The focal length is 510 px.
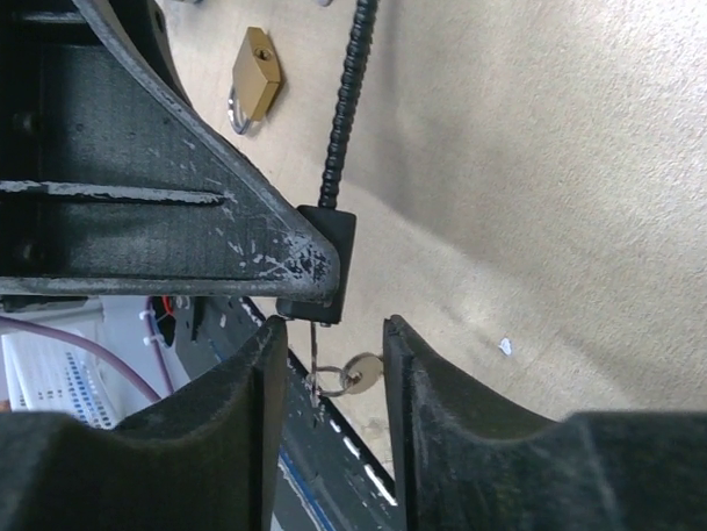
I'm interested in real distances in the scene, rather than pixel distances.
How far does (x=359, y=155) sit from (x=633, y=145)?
0.372 ft

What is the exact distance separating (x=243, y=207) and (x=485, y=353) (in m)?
0.100

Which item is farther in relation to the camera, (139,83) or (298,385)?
(298,385)

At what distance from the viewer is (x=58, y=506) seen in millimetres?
37

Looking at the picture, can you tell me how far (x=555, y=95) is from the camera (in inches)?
5.65

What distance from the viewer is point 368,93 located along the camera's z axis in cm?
20.7

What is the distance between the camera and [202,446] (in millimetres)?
62

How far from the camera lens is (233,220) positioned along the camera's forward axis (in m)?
0.125

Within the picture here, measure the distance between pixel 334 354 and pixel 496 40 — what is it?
16.1cm

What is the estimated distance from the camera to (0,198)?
10.9cm

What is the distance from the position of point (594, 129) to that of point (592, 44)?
0.022 metres

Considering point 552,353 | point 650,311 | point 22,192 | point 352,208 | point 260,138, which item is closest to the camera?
point 22,192

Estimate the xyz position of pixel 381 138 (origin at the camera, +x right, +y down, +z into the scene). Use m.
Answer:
(0.011, -0.051, 0.205)

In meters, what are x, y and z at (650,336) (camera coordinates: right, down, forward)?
(0.077, 0.018, 0.131)

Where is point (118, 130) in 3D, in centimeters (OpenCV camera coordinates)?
(-5.7, -3.3, 12.1)

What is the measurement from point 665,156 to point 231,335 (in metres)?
0.294

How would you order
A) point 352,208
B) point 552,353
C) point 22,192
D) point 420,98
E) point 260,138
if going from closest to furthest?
point 22,192 < point 552,353 < point 420,98 < point 352,208 < point 260,138

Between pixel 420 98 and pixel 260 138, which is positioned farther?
pixel 260 138

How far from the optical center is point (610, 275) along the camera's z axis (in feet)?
0.453

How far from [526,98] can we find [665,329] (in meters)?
0.075

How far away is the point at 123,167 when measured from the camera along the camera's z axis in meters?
0.122

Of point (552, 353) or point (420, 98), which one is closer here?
point (552, 353)

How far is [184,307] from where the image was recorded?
396 mm
